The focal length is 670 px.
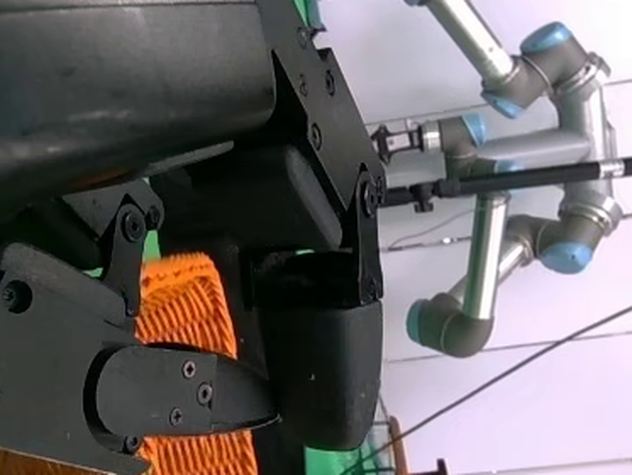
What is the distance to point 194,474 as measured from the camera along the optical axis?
428mm

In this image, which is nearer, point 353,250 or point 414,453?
point 353,250

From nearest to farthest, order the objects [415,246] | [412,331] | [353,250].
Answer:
[353,250]
[412,331]
[415,246]

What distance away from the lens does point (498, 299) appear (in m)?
1.981

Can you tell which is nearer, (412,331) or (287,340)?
(287,340)

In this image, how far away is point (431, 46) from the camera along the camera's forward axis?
6.154ft

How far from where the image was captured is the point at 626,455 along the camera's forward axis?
78.02 inches

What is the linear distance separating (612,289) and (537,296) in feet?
0.713

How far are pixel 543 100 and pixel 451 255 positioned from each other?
1.618 ft

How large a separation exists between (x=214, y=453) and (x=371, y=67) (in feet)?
5.219

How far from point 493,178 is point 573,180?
11.3 centimetres

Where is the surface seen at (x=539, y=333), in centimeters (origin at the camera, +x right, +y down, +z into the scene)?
(66.7, 28.9, 198.5)

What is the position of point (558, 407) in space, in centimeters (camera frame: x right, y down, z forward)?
(72.4, 51.1, 196.4)

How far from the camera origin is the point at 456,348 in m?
1.567

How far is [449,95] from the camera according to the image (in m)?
1.888

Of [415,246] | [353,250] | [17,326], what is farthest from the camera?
[415,246]

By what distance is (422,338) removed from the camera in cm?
162.4

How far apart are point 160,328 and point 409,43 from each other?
63.29 inches

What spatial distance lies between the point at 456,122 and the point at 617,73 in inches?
27.02

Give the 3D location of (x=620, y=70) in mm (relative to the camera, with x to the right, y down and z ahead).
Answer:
(847, -460, 1914)

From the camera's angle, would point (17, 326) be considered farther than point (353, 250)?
No

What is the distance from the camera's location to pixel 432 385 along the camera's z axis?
204.5 cm

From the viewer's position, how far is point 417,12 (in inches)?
73.63
